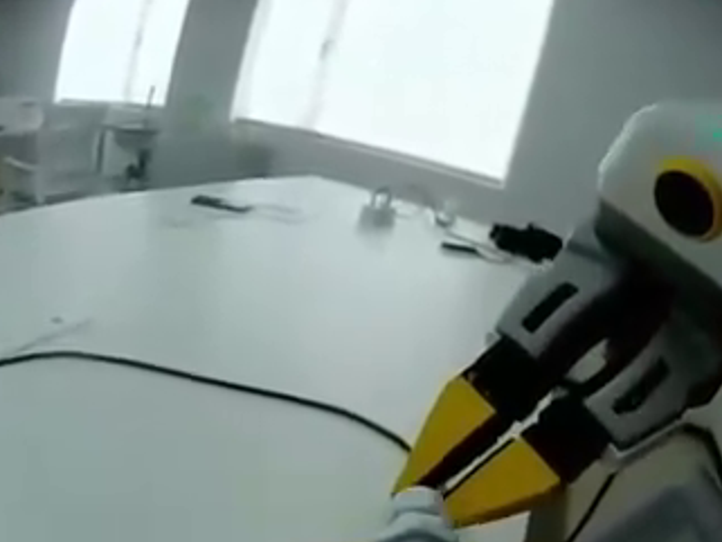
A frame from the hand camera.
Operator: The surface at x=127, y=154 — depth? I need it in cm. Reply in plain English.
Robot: 298.8 cm from the camera.
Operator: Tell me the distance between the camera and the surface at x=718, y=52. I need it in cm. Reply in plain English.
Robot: The surface at x=718, y=52 sits about 158.3 cm away.
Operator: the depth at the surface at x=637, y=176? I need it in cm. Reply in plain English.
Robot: Close to 13.6 cm.
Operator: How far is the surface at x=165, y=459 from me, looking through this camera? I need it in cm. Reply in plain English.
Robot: Close to 36.9 cm.
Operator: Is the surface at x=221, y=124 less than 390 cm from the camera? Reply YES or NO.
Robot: YES
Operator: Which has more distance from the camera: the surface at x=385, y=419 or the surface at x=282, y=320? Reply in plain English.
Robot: The surface at x=282, y=320 is further.
